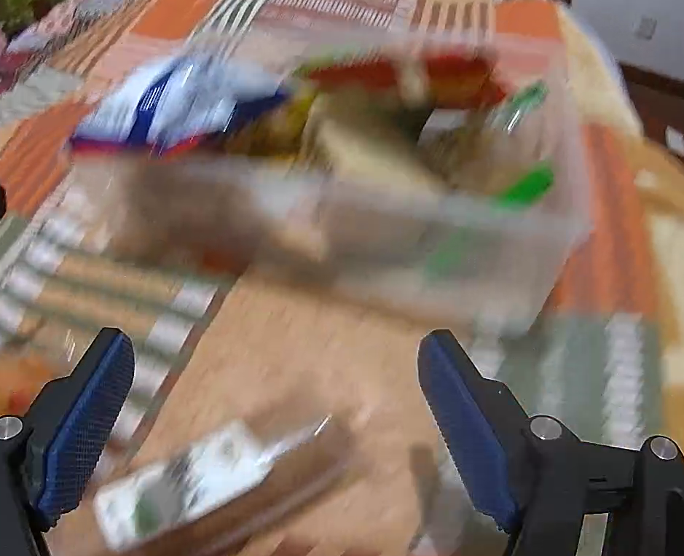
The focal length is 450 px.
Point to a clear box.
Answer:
[431,244]

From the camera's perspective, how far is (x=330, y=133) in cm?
20.3

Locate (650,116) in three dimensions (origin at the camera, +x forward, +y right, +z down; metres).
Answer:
(1.270, 1.144, -0.521)

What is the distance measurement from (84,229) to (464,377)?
26.9cm

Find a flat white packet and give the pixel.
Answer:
[199,477]

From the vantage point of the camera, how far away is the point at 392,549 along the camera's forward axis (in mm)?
138

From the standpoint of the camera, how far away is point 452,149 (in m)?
0.205

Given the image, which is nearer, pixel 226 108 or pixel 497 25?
pixel 226 108

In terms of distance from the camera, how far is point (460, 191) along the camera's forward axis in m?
0.195

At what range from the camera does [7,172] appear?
32.7cm

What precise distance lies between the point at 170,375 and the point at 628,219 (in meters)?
0.248

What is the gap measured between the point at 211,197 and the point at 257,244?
3.3 centimetres

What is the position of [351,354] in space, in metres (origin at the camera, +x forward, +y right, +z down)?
(0.194, 0.005, 0.033)

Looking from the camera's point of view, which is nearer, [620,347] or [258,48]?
[620,347]

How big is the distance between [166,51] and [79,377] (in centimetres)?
60.4

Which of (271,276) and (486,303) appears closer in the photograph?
(486,303)

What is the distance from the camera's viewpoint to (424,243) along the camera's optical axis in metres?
0.166

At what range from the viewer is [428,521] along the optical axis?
0.145m

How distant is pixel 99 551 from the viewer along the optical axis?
0.129 metres
